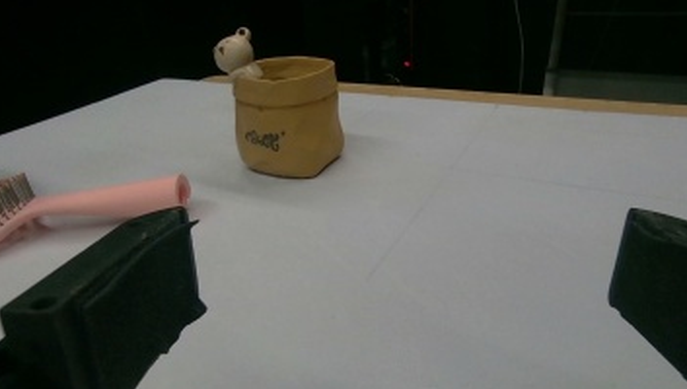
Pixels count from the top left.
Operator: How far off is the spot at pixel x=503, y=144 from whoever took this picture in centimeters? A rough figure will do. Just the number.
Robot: 34
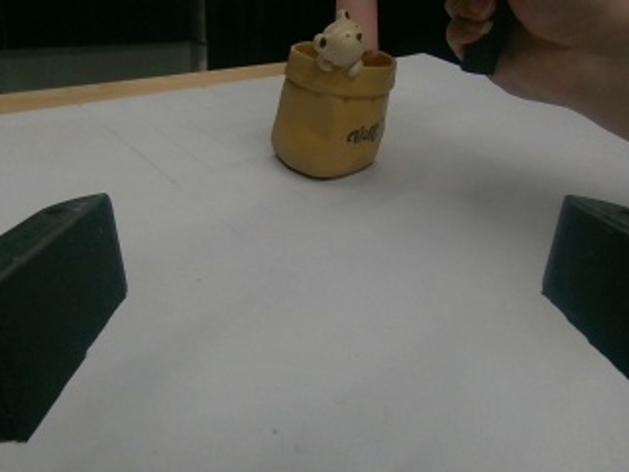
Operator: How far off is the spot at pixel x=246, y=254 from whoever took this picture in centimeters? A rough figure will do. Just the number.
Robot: 22
